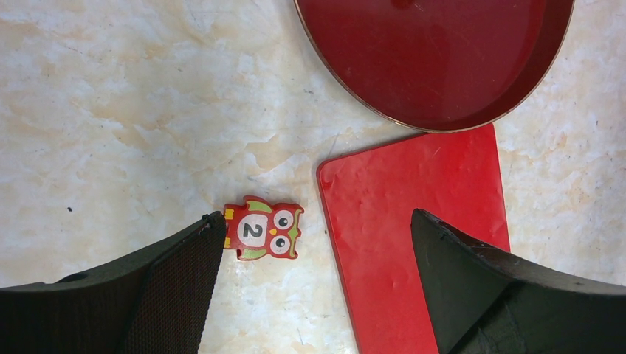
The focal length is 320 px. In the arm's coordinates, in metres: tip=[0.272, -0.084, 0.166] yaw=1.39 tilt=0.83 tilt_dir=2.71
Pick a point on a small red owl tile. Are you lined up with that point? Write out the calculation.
Small red owl tile: pixel (263, 231)
Going straight down, the gripper lands at: (274, 186)
Error right in the picture ~ -0.011 m
Error up in the picture ~ -0.038 m
Picture right, in the arm's axes = (cos(yaw), sin(yaw)) = (cos(1.39), sin(1.39)) = (0.180, 0.984)
Picture up, in the arm's axes = (-sin(yaw), cos(yaw)) = (-0.984, 0.180)
Move = error right * picture right + error up * picture up = -0.011 * (0.180, 0.984) + (-0.038) * (-0.984, 0.180) = (0.035, -0.018) m
New position = tip + move = (0.272, -0.084) + (0.035, -0.018) = (0.307, -0.102) m
Length of the move = sqrt(0.035**2 + (-0.018)**2) = 0.039 m
Lined up (within 0.02 m)? 0.039 >= 0.02, so no
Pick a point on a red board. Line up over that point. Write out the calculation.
Red board: pixel (431, 172)
Going straight down, the gripper lands at: (274, 186)
Error right in the picture ~ 0.162 m
Error up in the picture ~ 0.011 m
Picture right, in the arm's axes = (cos(yaw), sin(yaw)) = (cos(1.39), sin(1.39)) = (0.180, 0.984)
Picture up, in the arm's axes = (-sin(yaw), cos(yaw)) = (-0.984, 0.180)
Move = error right * picture right + error up * picture up = 0.162 * (0.180, 0.984) + 0.011 * (-0.984, 0.180) = (0.018, 0.161) m
New position = tip + move = (0.272, -0.084) + (0.018, 0.161) = (0.290, 0.077) m
Length of the move = sqrt(0.018**2 + 0.161**2) = 0.162 m
Lined up before moving (within 0.02 m)? 0.162 >= 0.02, so no
